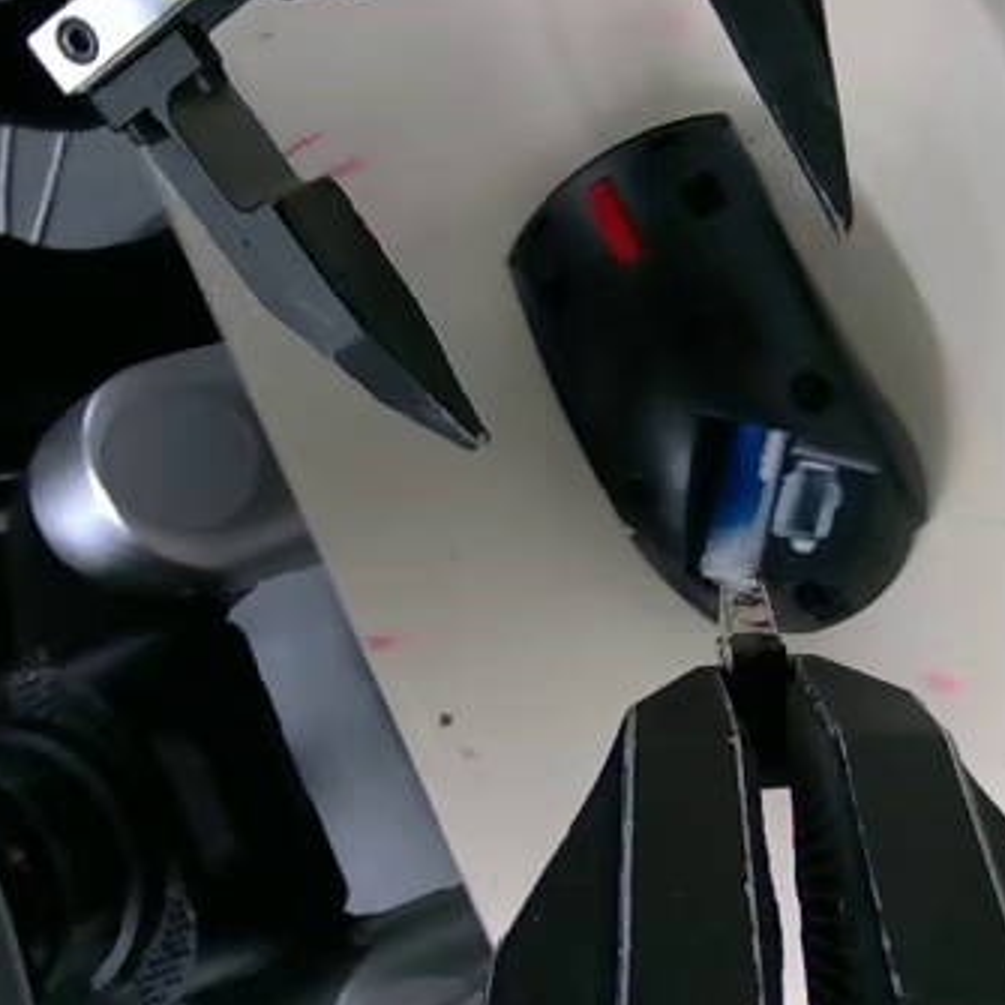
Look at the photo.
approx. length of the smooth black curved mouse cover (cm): 10.3
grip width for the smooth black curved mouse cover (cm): 5.4
